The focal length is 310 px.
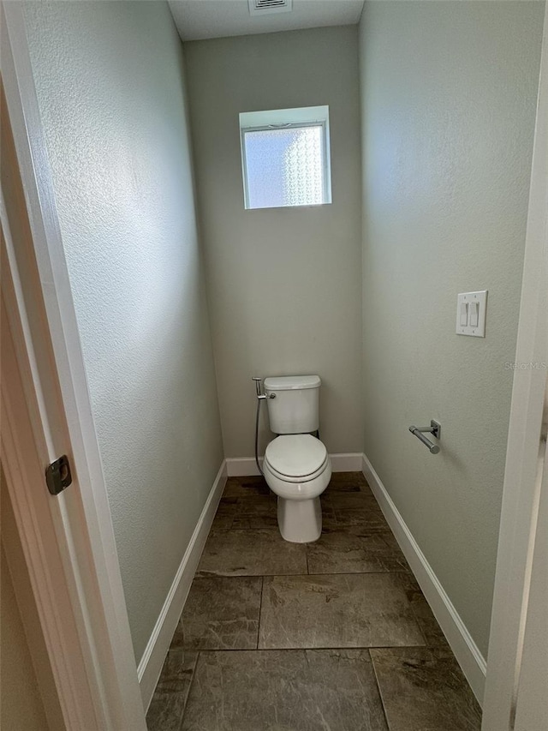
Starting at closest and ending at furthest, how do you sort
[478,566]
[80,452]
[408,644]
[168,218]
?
[80,452], [478,566], [408,644], [168,218]

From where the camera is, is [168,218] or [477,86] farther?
[168,218]

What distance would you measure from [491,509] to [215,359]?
64.7 inches

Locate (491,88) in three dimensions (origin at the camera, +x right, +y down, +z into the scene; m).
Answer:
(0.53, -0.67, 0.75)

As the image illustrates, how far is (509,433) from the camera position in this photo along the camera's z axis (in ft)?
2.11

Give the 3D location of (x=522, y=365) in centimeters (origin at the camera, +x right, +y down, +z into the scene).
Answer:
(48, 0, 59)

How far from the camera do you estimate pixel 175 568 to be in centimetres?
125

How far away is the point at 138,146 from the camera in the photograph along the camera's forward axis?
1.12 metres

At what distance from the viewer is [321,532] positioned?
165 centimetres

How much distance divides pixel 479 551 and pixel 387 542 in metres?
0.73

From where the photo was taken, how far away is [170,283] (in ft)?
4.61

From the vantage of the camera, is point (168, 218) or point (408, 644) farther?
point (168, 218)

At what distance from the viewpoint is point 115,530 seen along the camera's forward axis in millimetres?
879

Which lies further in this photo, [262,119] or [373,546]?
[262,119]

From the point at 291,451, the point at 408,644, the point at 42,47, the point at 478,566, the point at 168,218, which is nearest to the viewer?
the point at 42,47

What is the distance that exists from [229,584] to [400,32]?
2369 mm

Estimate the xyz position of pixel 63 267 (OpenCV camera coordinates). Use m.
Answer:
(-0.39, -0.18, 0.57)

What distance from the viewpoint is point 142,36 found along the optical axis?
47.9 inches

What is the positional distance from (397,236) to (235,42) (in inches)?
59.6

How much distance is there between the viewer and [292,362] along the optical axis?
208cm

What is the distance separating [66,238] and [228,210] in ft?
4.53

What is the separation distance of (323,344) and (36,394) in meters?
1.72

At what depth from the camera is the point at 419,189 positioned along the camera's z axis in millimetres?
1141
